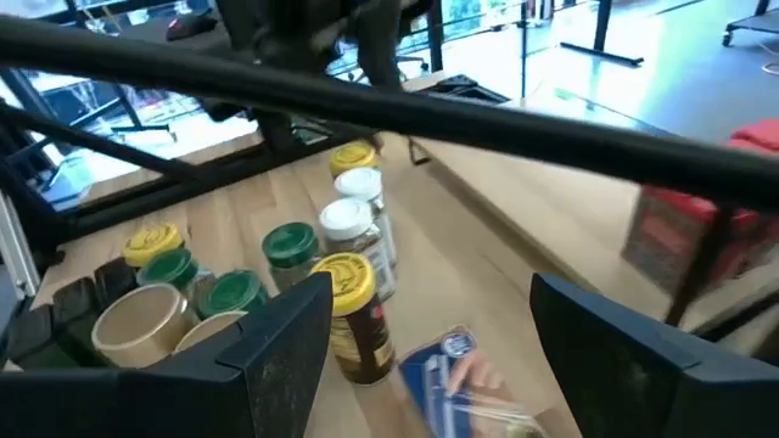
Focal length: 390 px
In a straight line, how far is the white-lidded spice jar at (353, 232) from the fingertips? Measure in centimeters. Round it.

about 22 centimetres

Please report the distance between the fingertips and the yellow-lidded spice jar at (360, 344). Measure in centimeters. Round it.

about 20 centimetres

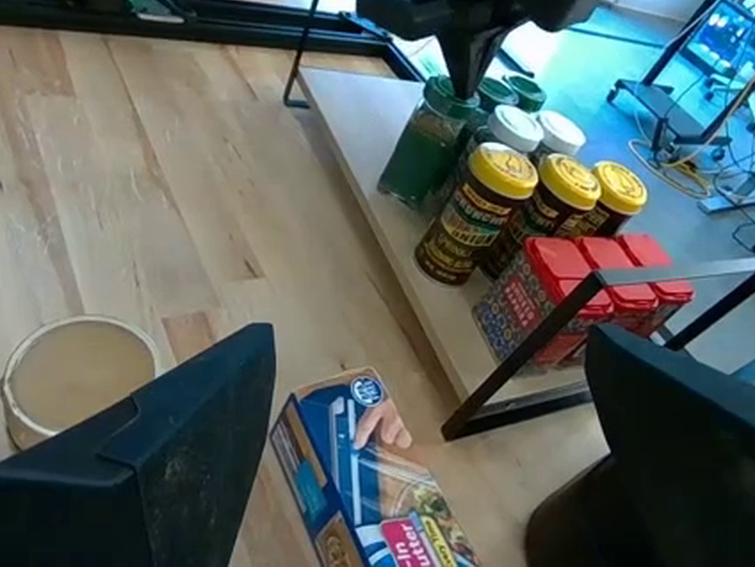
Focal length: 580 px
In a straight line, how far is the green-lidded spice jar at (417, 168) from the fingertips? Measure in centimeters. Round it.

about 40 centimetres

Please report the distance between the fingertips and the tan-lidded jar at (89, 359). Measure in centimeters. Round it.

about 19 centimetres

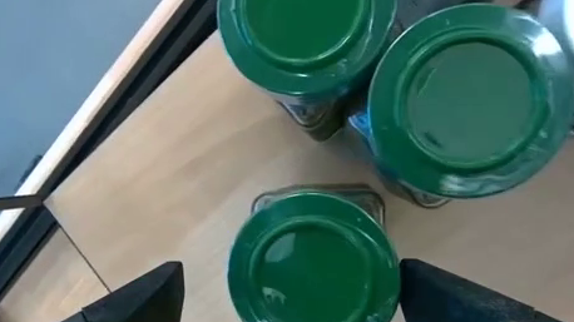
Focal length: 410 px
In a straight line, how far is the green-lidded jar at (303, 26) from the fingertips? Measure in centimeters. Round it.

about 6 centimetres

